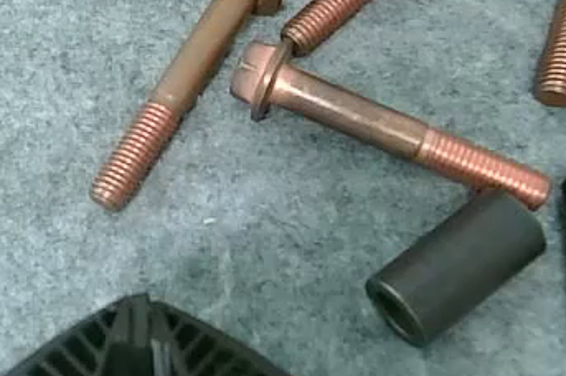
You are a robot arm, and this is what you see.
Need the sleeve at (456,267)'s length. Maybe 4 cm.
depth of the sleeve at (456,267) Approximately 15 cm.
